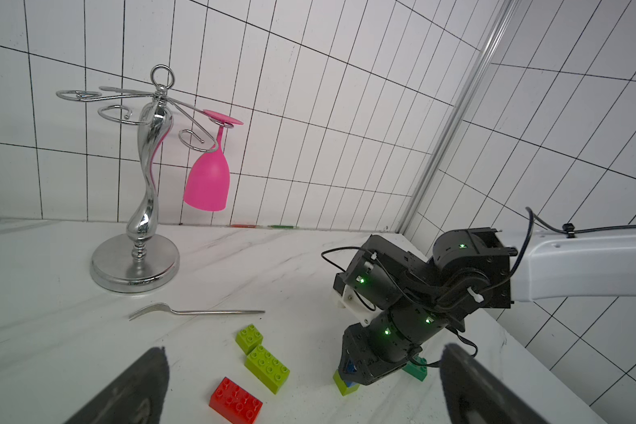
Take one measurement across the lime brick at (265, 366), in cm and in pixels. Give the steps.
Physical span ≈ 6.4 cm
Edges: (250, 352), (283, 383)
Apparent span = √((283 − 250)² + (383 − 352)²) = 45 px
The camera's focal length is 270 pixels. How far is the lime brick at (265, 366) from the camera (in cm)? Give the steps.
Distance from the camera = focal length × physical span / apparent span = 270 × 6.4 / 45 = 38.4 cm
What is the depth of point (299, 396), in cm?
40.9
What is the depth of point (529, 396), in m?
0.548
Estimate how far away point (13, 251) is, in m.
0.455
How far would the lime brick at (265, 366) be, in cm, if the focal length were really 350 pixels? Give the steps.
Distance from the camera = focal length × physical span / apparent span = 350 × 6.4 / 45 = 49.8 cm
